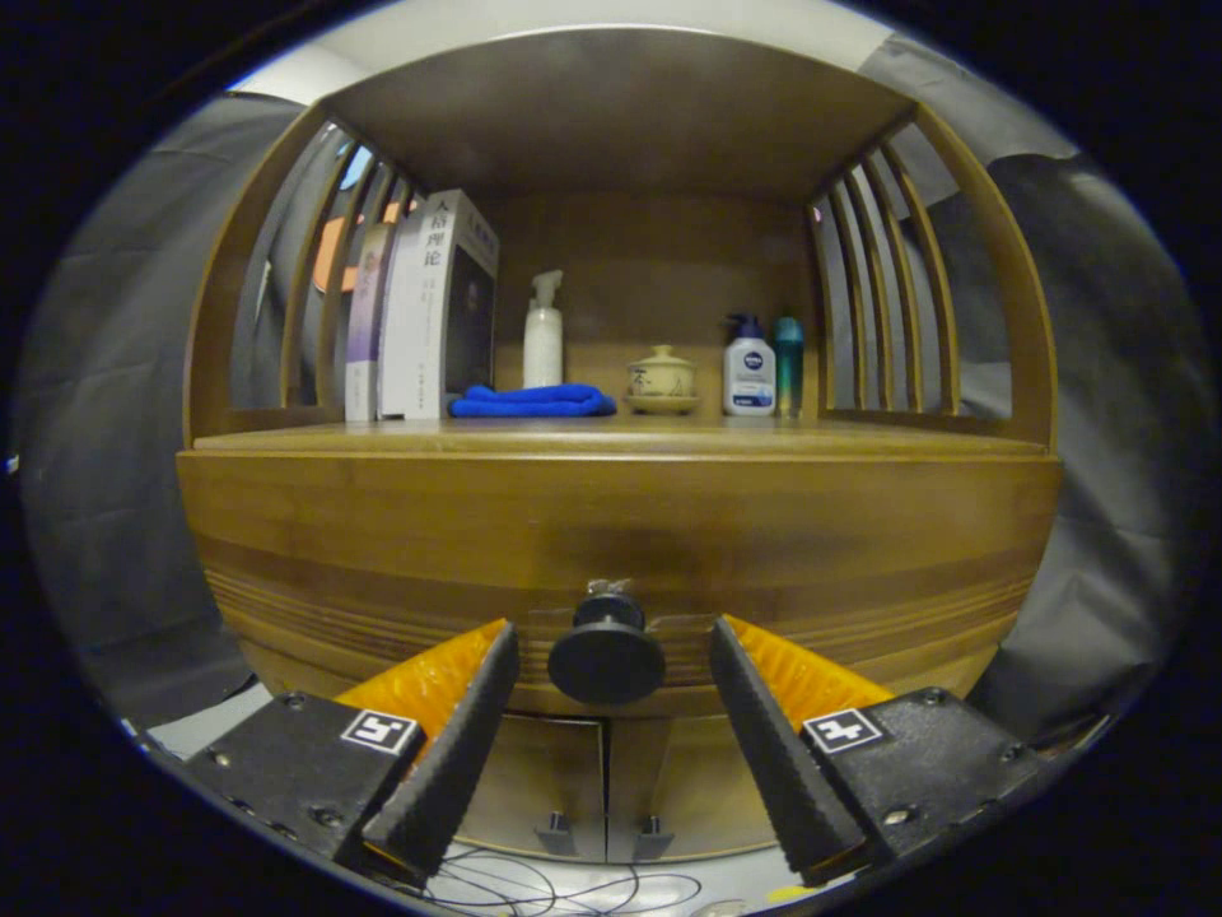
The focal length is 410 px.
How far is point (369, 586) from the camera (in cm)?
14.9
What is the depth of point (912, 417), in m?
0.290
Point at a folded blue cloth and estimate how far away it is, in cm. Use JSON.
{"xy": [533, 403], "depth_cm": 34.5}
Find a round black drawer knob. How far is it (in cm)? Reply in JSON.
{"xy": [605, 652], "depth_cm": 11.1}
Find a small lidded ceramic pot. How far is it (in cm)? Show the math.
Location: (662, 377)
Edge pixels: (629, 380), (694, 380)
Span in the image = 694 − 629 = 65 px
True span ≈ 6.7 cm
Depth = focal length × true span ÷ span in the image = 410 × 6.7 ÷ 65 = 42.3 cm
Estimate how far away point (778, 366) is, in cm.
46.7
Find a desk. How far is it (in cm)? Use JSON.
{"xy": [876, 440], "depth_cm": 14.1}
